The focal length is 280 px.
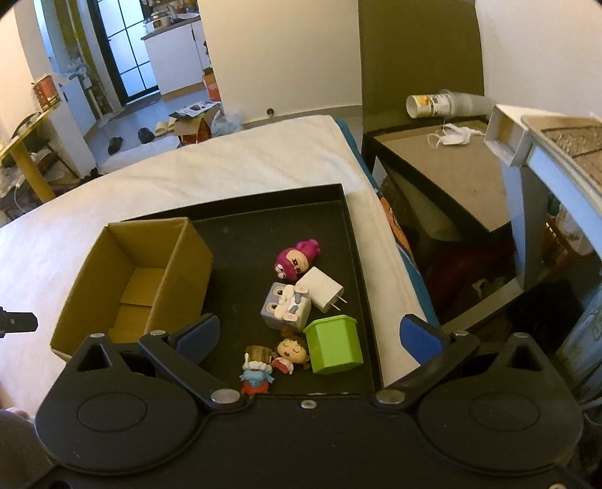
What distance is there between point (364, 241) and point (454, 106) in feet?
1.761

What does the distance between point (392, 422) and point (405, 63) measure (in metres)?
0.805

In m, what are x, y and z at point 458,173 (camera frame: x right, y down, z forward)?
(0.306, -0.153, 0.506)

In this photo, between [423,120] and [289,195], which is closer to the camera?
[289,195]

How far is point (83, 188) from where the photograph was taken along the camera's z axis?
0.621 meters

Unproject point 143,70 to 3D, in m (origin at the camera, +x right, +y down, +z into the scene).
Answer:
(-1.931, -2.067, 2.352)

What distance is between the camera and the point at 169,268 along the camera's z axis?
27.4 cm

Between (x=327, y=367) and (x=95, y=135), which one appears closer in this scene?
(x=327, y=367)

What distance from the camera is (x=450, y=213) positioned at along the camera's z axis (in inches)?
16.52

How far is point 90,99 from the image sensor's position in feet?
6.911

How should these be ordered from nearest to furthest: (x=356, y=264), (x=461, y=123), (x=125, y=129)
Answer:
1. (x=356, y=264)
2. (x=461, y=123)
3. (x=125, y=129)

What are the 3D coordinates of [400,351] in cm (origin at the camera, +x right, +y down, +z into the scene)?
(10.0, 11.4, 28.6)

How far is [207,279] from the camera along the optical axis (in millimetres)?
347

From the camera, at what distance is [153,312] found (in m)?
0.241

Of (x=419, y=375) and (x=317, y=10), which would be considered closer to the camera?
(x=419, y=375)

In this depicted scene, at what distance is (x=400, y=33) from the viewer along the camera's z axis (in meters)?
0.551

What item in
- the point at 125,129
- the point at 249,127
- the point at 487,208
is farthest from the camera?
the point at 125,129

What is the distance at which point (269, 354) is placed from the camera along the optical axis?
0.963 ft

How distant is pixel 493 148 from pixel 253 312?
322 mm

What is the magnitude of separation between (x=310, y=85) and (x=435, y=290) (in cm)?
136.4

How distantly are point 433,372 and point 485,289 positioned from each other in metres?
0.676

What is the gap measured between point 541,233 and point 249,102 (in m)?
1.593

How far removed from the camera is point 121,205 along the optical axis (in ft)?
1.744
